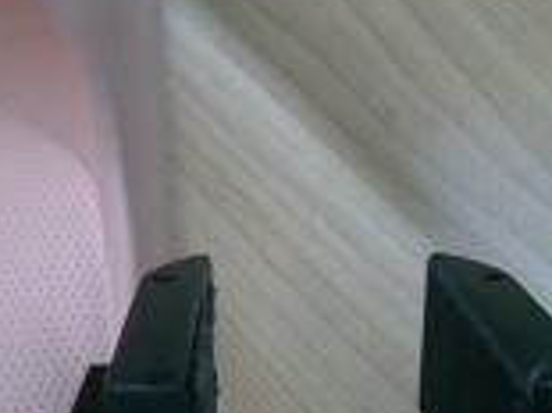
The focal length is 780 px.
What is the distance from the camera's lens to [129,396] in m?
0.07

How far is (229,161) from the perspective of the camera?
18.8 centimetres

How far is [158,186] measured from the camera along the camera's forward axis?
0.568ft

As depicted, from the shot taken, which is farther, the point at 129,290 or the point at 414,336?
the point at 414,336

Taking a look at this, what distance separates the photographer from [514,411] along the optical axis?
7.4 centimetres

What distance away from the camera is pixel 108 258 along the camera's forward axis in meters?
0.15

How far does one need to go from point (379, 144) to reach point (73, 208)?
77 millimetres

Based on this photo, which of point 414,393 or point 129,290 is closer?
point 129,290

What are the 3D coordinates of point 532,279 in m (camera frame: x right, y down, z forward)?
(0.061, 0.018, 0.187)

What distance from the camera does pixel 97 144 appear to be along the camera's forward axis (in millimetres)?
152

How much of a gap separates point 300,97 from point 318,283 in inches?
1.82

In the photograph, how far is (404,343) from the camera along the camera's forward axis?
0.590 feet

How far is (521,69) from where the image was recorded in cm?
20.1

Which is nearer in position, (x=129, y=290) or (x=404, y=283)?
(x=129, y=290)

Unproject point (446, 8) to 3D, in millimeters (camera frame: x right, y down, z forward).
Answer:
(43, -50, 203)

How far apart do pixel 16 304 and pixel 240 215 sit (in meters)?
0.06

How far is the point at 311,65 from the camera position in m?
0.20

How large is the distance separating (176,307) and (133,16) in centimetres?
9.4

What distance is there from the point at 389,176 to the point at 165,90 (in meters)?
0.06

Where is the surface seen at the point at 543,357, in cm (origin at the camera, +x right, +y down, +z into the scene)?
(2.6, 1.5, 7.6)
